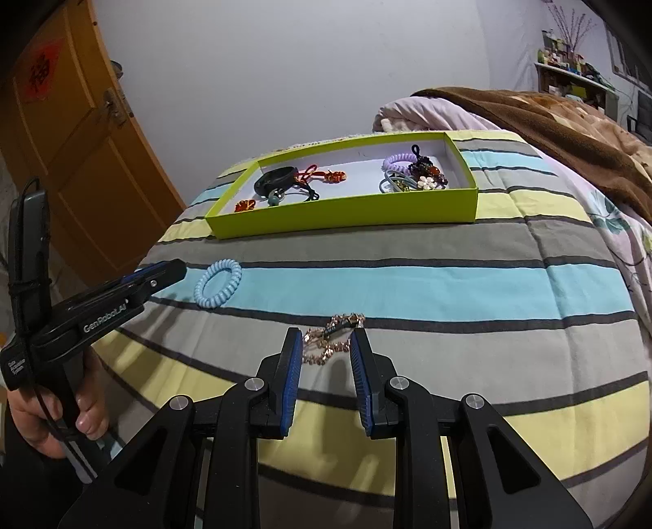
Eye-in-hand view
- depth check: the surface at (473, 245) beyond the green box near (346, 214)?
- No.
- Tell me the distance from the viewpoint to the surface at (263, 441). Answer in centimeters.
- Approximately 11.8cm.
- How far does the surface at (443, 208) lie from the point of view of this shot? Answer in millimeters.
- 182mm, roughly.
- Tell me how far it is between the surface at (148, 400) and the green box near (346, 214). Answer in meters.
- Straight line: 0.236m.
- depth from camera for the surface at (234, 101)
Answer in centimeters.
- That's 95.4cm.
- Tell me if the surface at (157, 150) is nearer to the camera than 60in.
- Yes.
